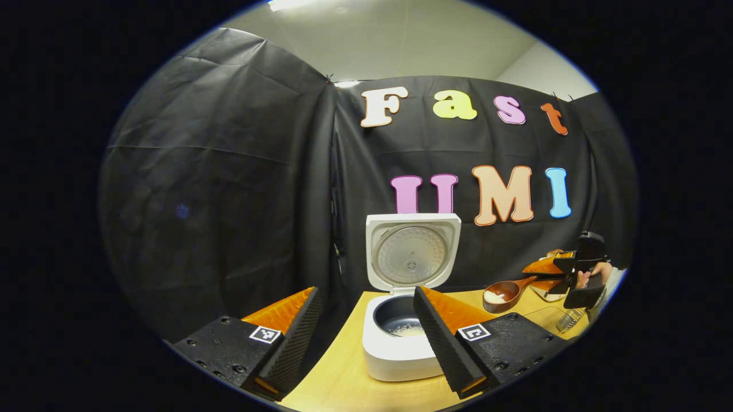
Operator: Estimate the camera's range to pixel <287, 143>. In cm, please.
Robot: About 63.7 cm
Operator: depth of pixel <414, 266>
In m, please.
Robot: About 0.449 m
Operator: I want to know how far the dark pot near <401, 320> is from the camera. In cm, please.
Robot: About 40.7 cm
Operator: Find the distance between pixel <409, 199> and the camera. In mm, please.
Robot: About 886 mm
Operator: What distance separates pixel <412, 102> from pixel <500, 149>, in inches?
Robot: About 22.7 in
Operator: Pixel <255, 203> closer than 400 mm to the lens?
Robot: No
